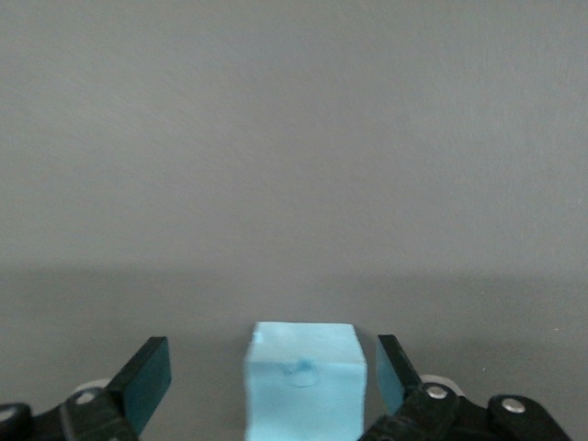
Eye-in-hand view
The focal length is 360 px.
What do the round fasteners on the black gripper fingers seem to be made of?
Shiny metal

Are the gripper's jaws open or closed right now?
Open

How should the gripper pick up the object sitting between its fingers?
Close gently on its two sides

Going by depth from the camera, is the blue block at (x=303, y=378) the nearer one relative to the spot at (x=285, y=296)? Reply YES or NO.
YES

